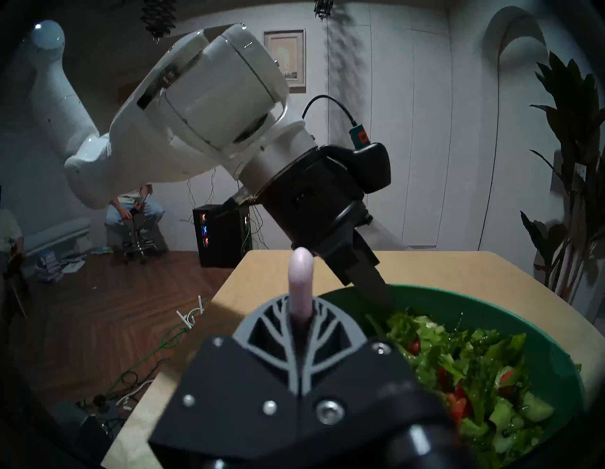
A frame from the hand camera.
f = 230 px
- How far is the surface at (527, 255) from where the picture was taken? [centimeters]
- Close to 137.1 cm.
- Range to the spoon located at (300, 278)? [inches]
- Close to 3.7 in.
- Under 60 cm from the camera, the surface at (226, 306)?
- Yep
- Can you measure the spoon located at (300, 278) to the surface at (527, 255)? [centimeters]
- About 207.6 cm, straight-line.
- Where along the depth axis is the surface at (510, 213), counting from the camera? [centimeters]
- About 155.2 cm.
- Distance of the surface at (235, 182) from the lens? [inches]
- 92.1 in from the camera.
